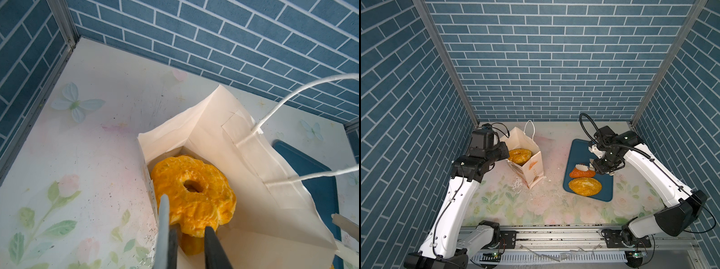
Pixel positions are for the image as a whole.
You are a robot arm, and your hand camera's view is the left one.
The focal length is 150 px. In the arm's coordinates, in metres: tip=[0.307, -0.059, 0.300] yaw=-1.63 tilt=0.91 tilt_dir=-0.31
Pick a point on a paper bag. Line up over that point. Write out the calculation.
Paper bag: at (237, 162)
Going straight down, the gripper lands at: (150, 221)
Error right in the picture ≈ 0.099 m
Error up in the picture ≈ 0.076 m
Picture right, in the arm's axes = (cos(yaw), sin(yaw)) = (cos(-1.63), sin(-1.63)) = (-0.059, -0.998)
Picture up, in the arm's axes = (-sin(yaw), cos(yaw)) = (0.998, -0.059)
Move = error right · picture right + error up · picture up = 0.099 · (-0.059, -0.998) + 0.076 · (0.998, -0.059) = (0.070, -0.103) m
Goal = tip + move = (0.307, -0.059) + (0.070, -0.103) = (0.377, -0.162) m
Distance to move = √(0.070² + (-0.103)²) = 0.125 m
Lined up already (within 0.02 m)? 0.125 ≥ 0.02, so no
